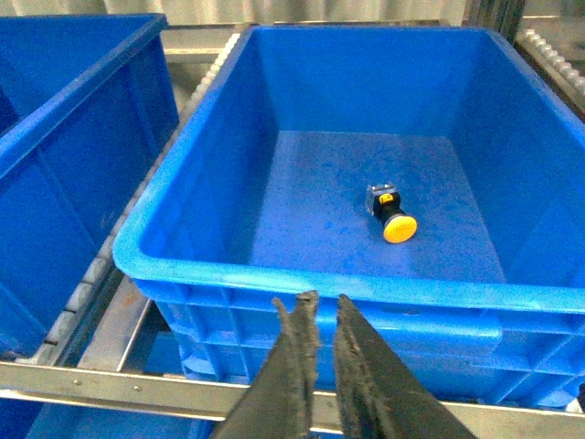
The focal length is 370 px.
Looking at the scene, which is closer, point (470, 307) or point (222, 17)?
point (470, 307)

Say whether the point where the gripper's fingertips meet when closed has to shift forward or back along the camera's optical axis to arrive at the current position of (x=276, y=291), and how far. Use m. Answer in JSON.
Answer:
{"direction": "forward", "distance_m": 0.089}

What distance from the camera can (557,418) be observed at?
27.3cm

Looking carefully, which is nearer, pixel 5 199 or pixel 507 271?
pixel 5 199

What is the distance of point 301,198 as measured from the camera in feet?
1.673

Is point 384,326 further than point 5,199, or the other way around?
point 5,199

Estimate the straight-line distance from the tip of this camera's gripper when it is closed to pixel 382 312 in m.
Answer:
0.106

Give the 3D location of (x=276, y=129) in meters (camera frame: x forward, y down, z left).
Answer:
(0.625, -0.162, 0.028)

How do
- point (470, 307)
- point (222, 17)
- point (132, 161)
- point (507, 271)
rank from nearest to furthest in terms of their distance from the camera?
point (470, 307)
point (507, 271)
point (132, 161)
point (222, 17)

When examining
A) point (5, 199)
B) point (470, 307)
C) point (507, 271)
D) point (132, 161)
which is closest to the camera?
point (470, 307)

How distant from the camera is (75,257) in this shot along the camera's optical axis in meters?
0.406

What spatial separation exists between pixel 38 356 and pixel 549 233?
1.631 ft

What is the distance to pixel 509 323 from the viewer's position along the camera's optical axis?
198 millimetres

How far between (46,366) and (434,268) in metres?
0.401

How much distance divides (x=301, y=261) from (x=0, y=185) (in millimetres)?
293

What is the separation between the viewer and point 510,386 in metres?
0.253

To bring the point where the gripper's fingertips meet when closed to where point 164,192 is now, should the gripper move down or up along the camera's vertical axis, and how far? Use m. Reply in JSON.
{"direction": "up", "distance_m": 0.044}

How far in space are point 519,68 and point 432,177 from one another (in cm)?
17.4

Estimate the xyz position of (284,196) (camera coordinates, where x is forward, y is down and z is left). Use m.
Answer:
(0.514, -0.039, 0.011)

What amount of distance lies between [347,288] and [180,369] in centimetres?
22.7

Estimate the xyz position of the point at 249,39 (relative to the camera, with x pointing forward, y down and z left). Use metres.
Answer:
(0.500, -0.255, 0.059)

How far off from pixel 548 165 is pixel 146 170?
0.520m

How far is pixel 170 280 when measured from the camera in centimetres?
19.6

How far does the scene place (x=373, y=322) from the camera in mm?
194

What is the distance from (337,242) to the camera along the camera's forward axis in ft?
1.469

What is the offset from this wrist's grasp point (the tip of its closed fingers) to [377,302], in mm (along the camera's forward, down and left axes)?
(83, 17, -35)

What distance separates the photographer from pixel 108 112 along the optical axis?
446mm
